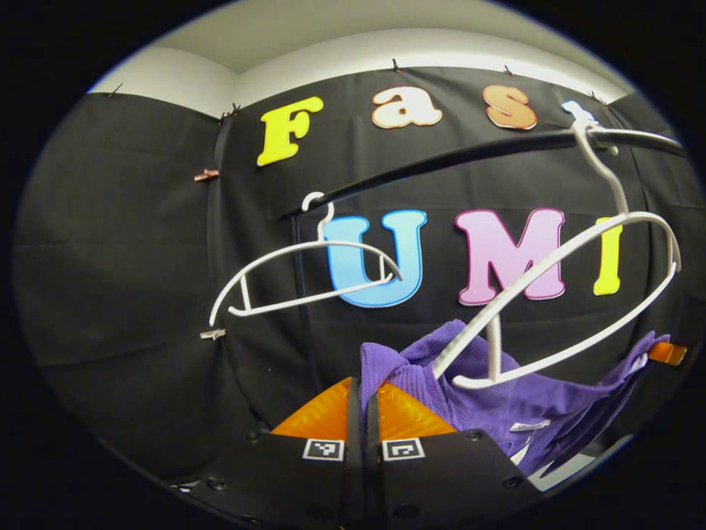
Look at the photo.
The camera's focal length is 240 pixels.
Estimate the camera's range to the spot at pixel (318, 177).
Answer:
0.729 meters
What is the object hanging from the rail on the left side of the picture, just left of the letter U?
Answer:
It is a white clothes hanger.
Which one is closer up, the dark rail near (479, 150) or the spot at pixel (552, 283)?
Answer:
the dark rail near (479, 150)
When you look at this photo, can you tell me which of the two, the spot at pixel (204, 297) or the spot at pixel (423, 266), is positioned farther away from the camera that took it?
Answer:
the spot at pixel (204, 297)
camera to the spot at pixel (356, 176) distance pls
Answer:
0.698 meters
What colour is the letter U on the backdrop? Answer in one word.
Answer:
Blue
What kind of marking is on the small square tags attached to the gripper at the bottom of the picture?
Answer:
The tags have black-and-white square patterns, like fiducial markers.
